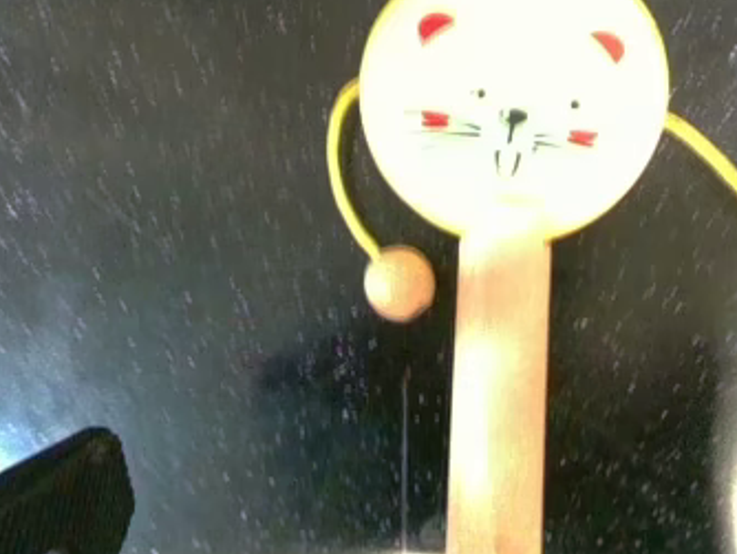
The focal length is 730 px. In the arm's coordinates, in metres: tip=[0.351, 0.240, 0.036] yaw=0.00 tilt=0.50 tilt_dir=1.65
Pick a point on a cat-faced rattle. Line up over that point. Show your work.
Cat-faced rattle: pixel (510, 96)
Going straight down, the gripper lands at: (475, 433)
Error right in the image ≈ 0.004 m
Error up in the image ≈ 0.050 m
Image right, in the arm's axes = (cos(yaw), sin(yaw)) = (cos(0.00), sin(0.00)) = (1.000, 0.000)
Image up, in the arm's axes = (-sin(yaw), cos(yaw)) = (0.000, 1.000)
Move = error right × image right + error up × image up = 0.004 × (1.000, 0.000) + 0.050 × (0.000, 1.000) = (0.004, 0.050) m
New position = tip + move = (0.351, 0.240) + (0.004, 0.050) = (0.355, 0.290) m
Length of the move = √(0.004² + 0.050²) = 0.050 m
Lined up to begin with (within 0.02 m)? 0.050 ≥ 0.02, so no
